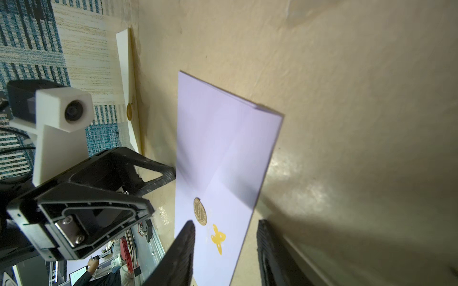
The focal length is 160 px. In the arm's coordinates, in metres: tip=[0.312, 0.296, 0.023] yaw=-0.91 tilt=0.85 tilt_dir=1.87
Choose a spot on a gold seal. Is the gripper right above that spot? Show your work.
Gold seal: pixel (199, 211)
Going straight down, the gripper lands at: (247, 219)
Gap right in the image ~ -0.064 m
Gap up in the image ~ -0.027 m (measured in the arm's xy plane; from this camera angle, the point appears above the landing spot)
Image right, in the arm's axes = (cos(yaw), sin(yaw)) = (cos(-0.91), sin(-0.91)) = (0.614, -0.790)
Image up, in the arm's axes = (-sin(yaw), cos(yaw)) = (0.790, 0.614)
Move = gap right * image right + gap up * image up = -0.064 * (0.614, -0.790) + (-0.027) * (0.790, 0.614) = (-0.061, 0.034) m
Target = tip + move = (0.312, 0.296) + (-0.061, 0.034) = (0.251, 0.330) m
Distance to move = sqrt((-0.061)**2 + 0.034**2) = 0.070 m
Lined up (within 0.02 m)? 0.070 >= 0.02, so no
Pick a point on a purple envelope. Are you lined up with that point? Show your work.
Purple envelope: pixel (228, 130)
Going straight down, the gripper lands at: (247, 219)
Gap right in the image ~ -0.017 m
Gap up in the image ~ 0.053 m
Image right, in the arm's axes = (cos(yaw), sin(yaw)) = (cos(-0.91), sin(-0.91)) = (0.614, -0.790)
Image up, in the arm's axes = (-sin(yaw), cos(yaw)) = (0.790, 0.614)
Move = gap right * image right + gap up * image up = -0.017 * (0.614, -0.790) + 0.053 * (0.790, 0.614) = (0.031, 0.046) m
Target = tip + move = (0.312, 0.296) + (0.031, 0.046) = (0.343, 0.342) m
Distance to move = sqrt(0.031**2 + 0.046**2) = 0.055 m
Lined up (within 0.02 m)? 0.055 >= 0.02, so no
